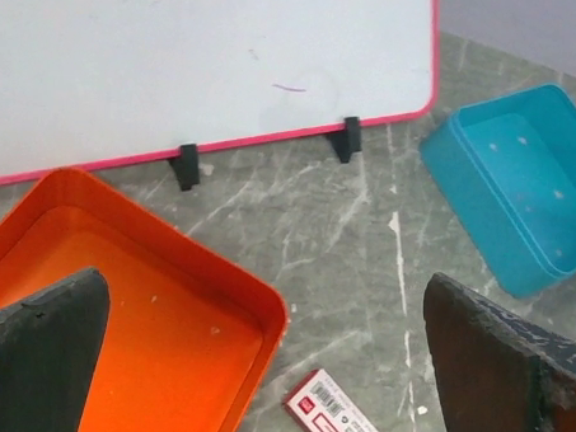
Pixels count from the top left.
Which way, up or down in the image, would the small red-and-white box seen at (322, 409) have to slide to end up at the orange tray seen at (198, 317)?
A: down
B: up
B
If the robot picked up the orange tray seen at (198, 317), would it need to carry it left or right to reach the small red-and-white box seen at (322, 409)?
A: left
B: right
B
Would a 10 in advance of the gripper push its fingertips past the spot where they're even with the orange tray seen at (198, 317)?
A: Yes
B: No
A
